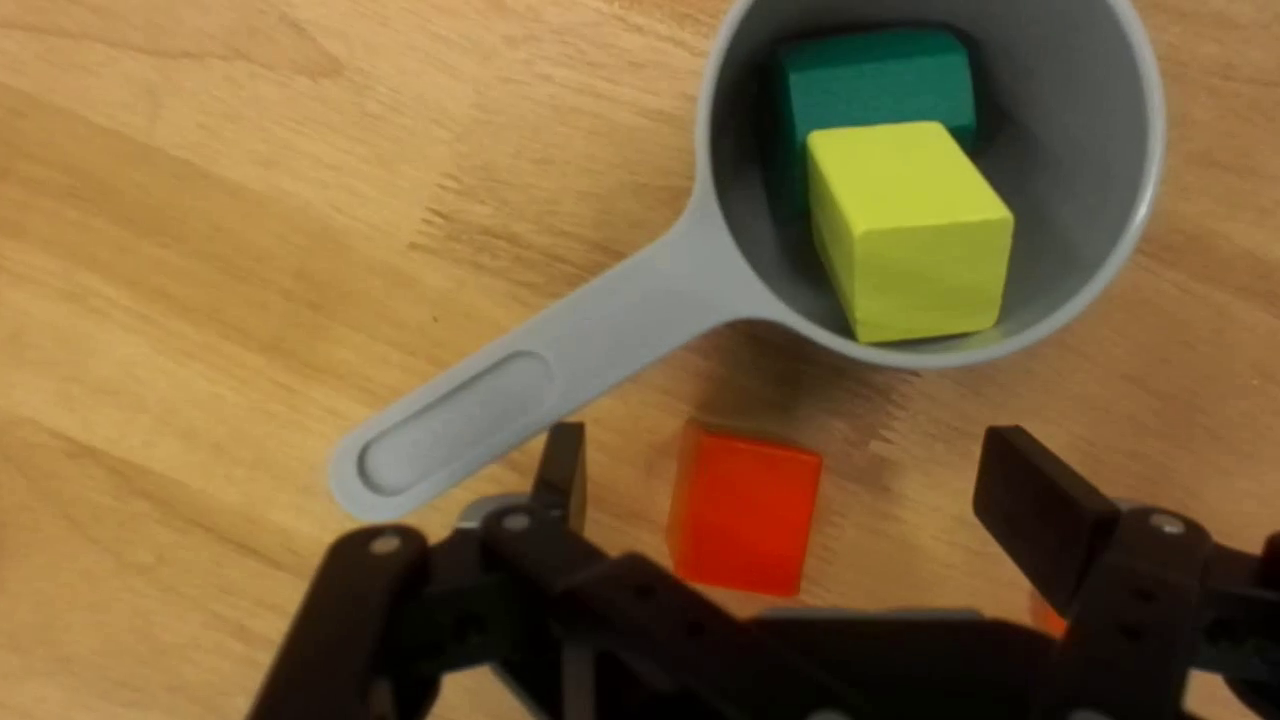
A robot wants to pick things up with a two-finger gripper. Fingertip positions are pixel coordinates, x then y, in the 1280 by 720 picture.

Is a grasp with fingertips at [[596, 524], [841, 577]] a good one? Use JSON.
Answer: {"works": true}

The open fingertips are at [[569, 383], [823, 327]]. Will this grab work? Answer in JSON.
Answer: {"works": false, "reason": "misses"}

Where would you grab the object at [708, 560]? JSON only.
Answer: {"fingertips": [[632, 475], [828, 508]]}

